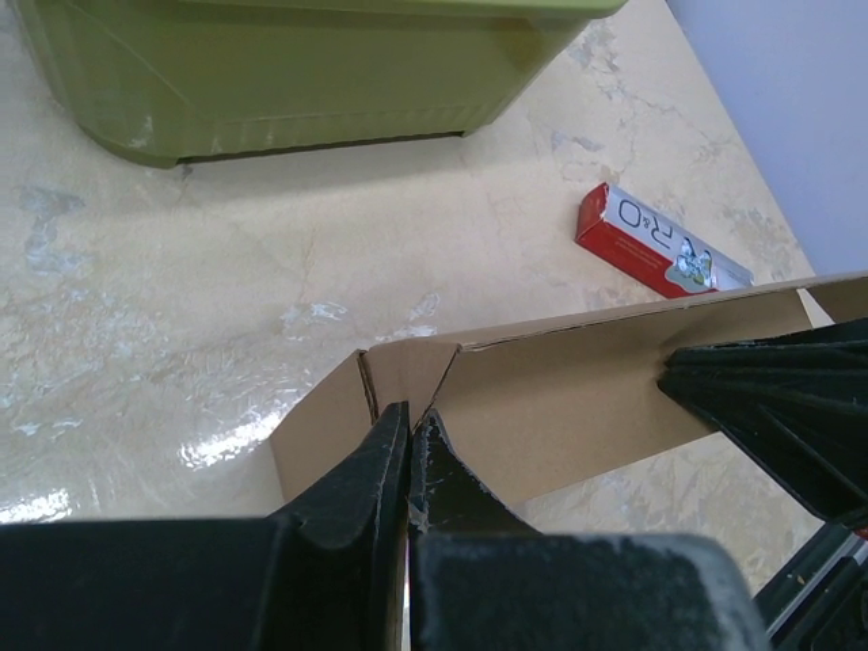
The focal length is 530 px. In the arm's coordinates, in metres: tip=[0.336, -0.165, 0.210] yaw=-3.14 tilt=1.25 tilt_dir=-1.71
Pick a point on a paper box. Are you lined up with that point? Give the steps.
Paper box: at (549, 403)
Where the gripper would land, going straight down: (413, 417)
Offset right in the picture ≈ 0.061 m
Offset up in the picture ≈ 0.015 m
Picture right, in the arm's axes = (cos(yaw), sin(yaw)) = (cos(-3.14), sin(-3.14)) = (-1.000, -0.002)
Picture up, in the arm's axes = (-sin(yaw), cos(yaw)) = (0.002, -1.000)
Move = offset right × picture right + offset up × picture up = 0.061 × (-1.000, -0.002) + 0.015 × (0.002, -1.000) = (-0.061, -0.015) m
Target = tip + move = (0.336, -0.165) + (-0.061, -0.015) = (0.275, -0.180) m
Distance to move = √((-0.061)² + (-0.015)²) = 0.063 m
Lined up (within 0.02 m)? 0.063 ≥ 0.02, so no
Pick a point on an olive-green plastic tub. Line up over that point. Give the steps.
Olive-green plastic tub: at (167, 80)
Where the gripper would land, going straight down: (413, 417)
Offset right in the picture ≈ -0.097 m
Offset up in the picture ≈ 0.178 m
Picture right, in the arm's axes = (cos(yaw), sin(yaw)) = (cos(-3.14), sin(-3.14)) = (-1.000, -0.002)
Picture up, in the arm's axes = (-sin(yaw), cos(yaw)) = (0.002, -1.000)
Move = offset right × picture right + offset up × picture up = -0.097 × (-1.000, -0.002) + 0.178 × (0.002, -1.000) = (0.097, -0.178) m
Target = tip + move = (0.336, -0.165) + (0.097, -0.178) = (0.433, -0.343) m
Distance to move = √(0.097² + (-0.178)²) = 0.203 m
Already lined up (within 0.02 m)? 0.203 ≥ 0.02, so no
